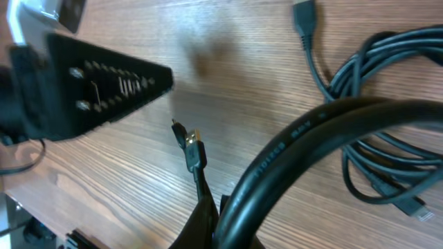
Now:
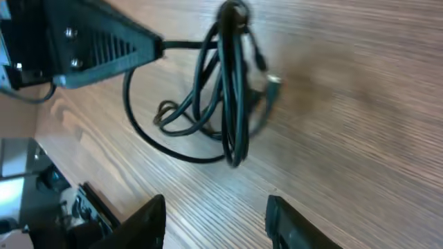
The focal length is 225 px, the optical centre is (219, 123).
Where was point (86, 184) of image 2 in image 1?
[75, 232]
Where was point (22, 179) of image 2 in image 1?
[8, 235]
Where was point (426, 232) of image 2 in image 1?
out of view
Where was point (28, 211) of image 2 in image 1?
out of view
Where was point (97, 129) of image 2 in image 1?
[74, 167]
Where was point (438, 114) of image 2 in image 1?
out of view
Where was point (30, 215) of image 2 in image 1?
out of view
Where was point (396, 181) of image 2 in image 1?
out of view
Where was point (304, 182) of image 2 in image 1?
[336, 178]
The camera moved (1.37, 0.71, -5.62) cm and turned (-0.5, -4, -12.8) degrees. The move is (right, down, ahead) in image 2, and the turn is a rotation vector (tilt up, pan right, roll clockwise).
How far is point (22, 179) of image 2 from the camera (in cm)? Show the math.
Match in image 1: (8, 235)
Lens distortion: small
Corrected for the turn = (8, 235) rotated by (0.5, 4, 12.8) degrees = (19, 181)
Parallax in x = 19 - 22 = -3 px, too small to triangulate
Estimated depth ≈ 206.0 cm
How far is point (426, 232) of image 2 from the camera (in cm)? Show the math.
Match in image 1: out of view, so can't triangulate
Estimated depth ≈ 20.4 cm
